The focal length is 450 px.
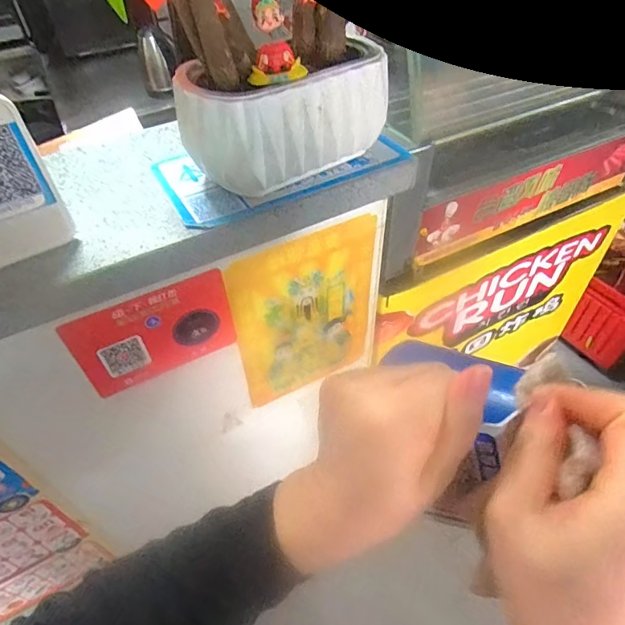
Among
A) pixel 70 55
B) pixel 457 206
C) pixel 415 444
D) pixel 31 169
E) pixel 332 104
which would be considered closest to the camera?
pixel 415 444

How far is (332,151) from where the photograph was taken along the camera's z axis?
42.5cm

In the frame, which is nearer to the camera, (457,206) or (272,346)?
(272,346)

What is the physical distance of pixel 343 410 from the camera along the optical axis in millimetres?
227

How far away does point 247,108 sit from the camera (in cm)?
35.1

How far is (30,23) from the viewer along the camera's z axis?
6.391 ft

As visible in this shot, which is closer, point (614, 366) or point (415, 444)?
point (415, 444)

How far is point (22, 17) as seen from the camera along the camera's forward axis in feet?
6.255

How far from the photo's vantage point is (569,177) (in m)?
0.737

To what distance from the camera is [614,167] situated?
2.585 feet

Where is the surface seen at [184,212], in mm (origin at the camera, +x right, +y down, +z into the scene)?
(-119, -93, 414)

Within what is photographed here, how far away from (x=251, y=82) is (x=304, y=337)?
1.052 ft

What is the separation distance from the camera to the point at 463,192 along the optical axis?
0.630 metres

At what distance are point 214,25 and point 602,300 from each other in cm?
170.2

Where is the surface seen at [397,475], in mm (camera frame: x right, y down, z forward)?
(40, 78, 213)

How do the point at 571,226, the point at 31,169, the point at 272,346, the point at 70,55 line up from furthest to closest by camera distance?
the point at 70,55 → the point at 571,226 → the point at 272,346 → the point at 31,169

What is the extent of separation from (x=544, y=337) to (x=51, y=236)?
44.24 inches

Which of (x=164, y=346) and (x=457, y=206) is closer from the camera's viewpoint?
(x=164, y=346)

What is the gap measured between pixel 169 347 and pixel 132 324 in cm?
5.6

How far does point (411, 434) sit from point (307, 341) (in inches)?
15.76

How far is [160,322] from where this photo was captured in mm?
459

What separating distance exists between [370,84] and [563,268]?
696 millimetres

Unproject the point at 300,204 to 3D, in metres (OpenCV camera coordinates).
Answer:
(-0.012, -0.103, 0.426)
